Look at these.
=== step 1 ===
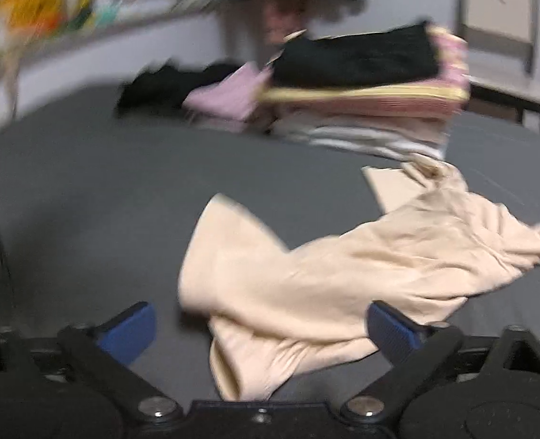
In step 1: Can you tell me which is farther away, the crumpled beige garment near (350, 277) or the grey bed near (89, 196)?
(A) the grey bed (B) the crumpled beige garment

(A) the grey bed

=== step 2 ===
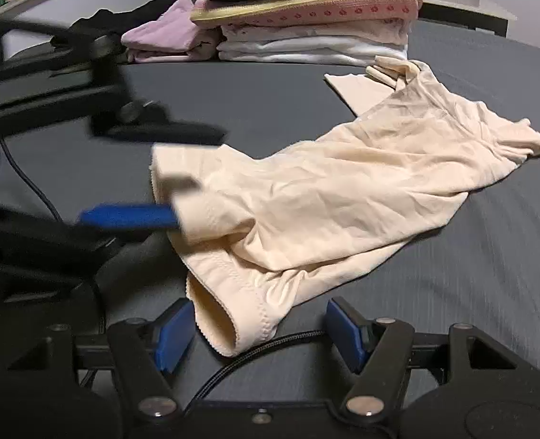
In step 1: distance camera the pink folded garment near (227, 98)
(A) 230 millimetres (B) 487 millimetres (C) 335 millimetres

(B) 487 millimetres

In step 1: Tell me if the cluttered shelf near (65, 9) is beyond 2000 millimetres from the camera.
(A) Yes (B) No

(B) No

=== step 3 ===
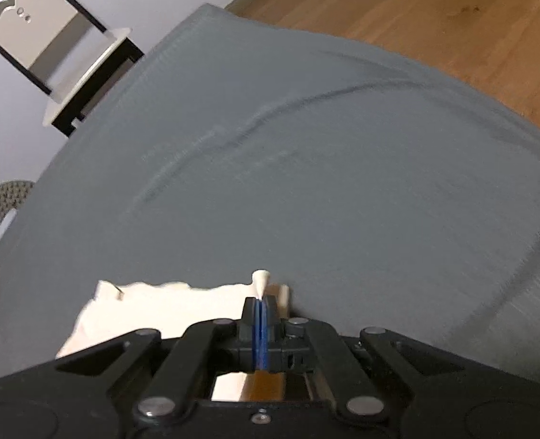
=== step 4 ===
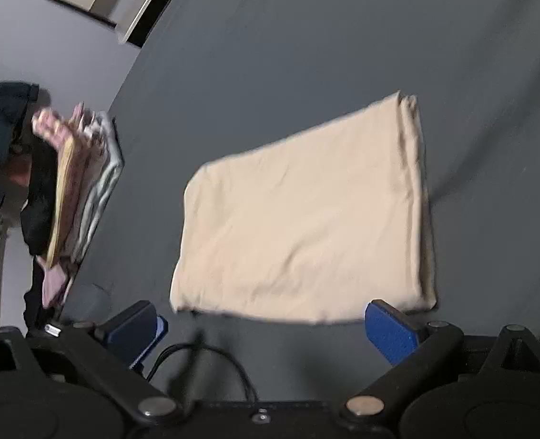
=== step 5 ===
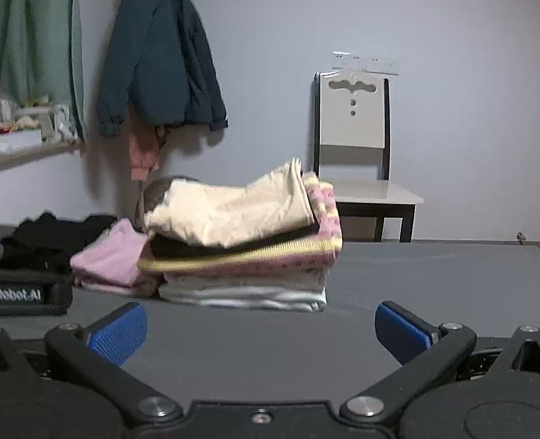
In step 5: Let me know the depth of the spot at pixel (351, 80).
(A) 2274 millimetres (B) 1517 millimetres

(B) 1517 millimetres

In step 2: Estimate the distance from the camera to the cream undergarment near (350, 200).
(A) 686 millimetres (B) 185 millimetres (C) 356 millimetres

(B) 185 millimetres

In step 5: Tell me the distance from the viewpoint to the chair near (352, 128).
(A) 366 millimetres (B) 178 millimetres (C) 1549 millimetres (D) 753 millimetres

(C) 1549 millimetres

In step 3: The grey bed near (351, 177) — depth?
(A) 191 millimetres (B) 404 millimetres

(A) 191 millimetres

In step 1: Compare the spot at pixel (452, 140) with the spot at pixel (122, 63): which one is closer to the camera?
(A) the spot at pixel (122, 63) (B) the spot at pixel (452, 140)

(B) the spot at pixel (452, 140)

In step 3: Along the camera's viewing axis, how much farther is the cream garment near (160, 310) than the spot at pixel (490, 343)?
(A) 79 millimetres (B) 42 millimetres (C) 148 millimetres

(A) 79 millimetres

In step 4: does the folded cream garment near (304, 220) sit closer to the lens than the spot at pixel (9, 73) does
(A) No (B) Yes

(B) Yes

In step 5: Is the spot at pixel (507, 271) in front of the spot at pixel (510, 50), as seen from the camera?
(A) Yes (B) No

(A) Yes

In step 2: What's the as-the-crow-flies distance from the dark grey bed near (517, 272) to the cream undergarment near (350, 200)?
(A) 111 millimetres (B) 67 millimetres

(A) 111 millimetres

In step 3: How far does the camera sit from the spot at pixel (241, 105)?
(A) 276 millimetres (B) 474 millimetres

(A) 276 millimetres

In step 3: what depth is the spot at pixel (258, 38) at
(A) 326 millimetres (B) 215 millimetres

(A) 326 millimetres

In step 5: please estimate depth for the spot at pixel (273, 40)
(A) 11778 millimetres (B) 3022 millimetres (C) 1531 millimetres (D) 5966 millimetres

(C) 1531 millimetres

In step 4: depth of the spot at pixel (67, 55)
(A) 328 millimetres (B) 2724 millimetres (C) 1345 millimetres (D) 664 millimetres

(C) 1345 millimetres

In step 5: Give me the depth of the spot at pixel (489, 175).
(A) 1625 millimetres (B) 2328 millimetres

(A) 1625 millimetres

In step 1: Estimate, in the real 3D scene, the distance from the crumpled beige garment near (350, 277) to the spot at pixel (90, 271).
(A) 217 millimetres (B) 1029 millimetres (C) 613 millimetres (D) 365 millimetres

(A) 217 millimetres

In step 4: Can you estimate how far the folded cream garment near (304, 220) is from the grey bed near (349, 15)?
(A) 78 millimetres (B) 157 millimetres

(B) 157 millimetres

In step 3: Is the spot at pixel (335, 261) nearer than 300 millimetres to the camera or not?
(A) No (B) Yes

(B) Yes

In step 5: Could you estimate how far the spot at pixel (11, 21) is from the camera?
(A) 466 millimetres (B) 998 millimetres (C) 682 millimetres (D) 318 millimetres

(B) 998 millimetres

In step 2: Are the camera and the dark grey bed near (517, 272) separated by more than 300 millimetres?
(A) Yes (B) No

(B) No

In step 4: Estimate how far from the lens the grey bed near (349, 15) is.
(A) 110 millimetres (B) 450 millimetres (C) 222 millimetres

(C) 222 millimetres

